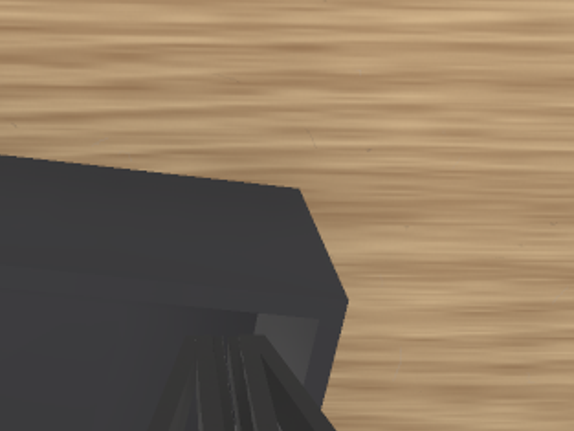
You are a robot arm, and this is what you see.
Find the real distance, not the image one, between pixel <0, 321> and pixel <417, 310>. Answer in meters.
The direct distance between pixel <0, 321> and pixel <417, 310> works out to 0.113 m.
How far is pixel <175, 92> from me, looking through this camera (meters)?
In this image, the depth of pixel <175, 92> is roughly 0.172 m.
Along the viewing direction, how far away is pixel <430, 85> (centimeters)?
The estimated depth of pixel <430, 85> from the camera is 18.2 cm.
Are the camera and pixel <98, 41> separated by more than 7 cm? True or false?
true
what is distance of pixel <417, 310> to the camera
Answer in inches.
The distance from the camera to pixel <417, 310> is 8.3 in.
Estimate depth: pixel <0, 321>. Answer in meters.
The camera sees pixel <0, 321> at a depth of 0.188 m.
